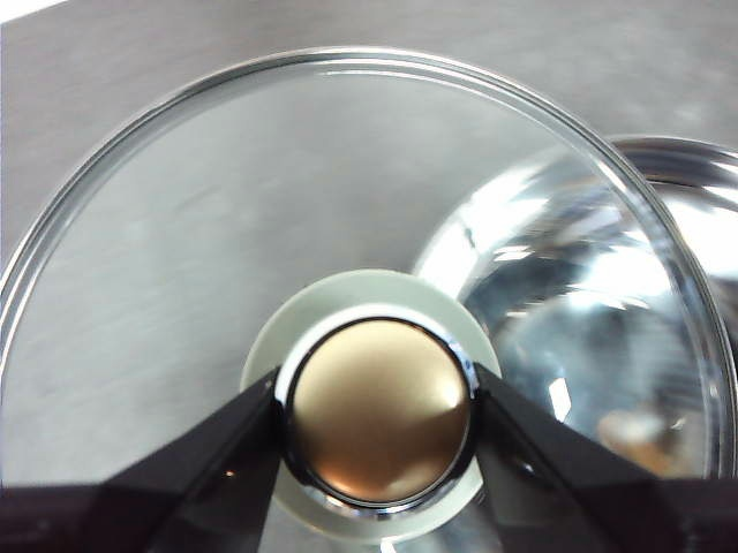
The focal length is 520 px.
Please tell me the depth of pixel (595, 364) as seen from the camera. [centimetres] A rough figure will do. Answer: About 26 centimetres
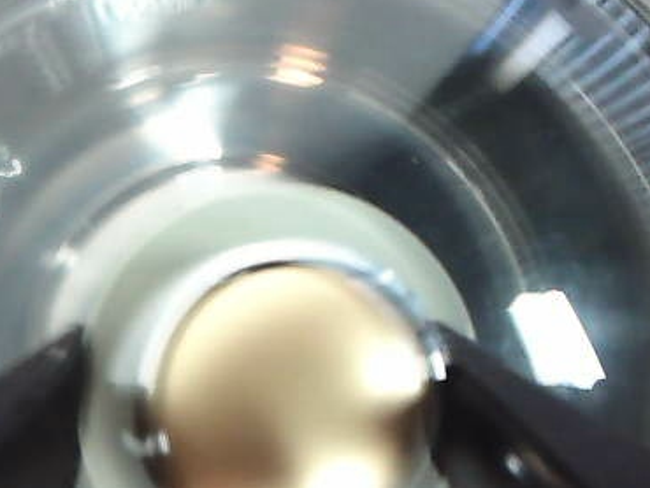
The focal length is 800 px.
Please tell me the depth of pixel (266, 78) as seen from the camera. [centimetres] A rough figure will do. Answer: About 19 centimetres
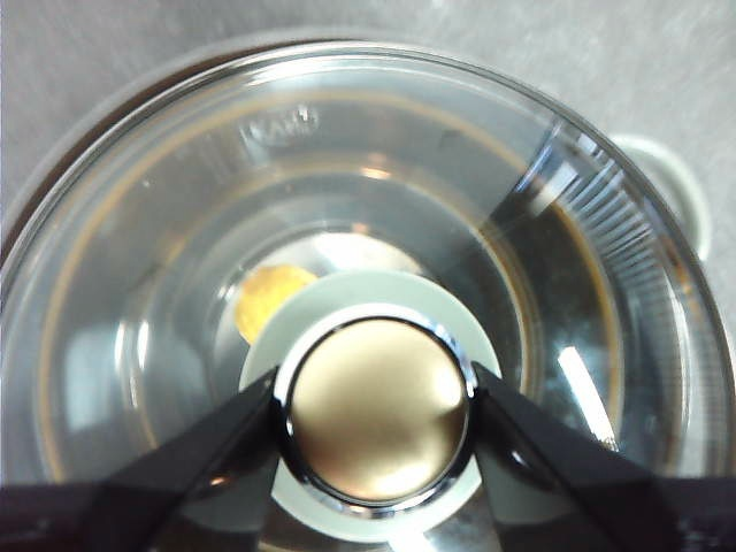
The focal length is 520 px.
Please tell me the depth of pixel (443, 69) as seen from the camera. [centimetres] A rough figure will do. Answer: About 18 centimetres
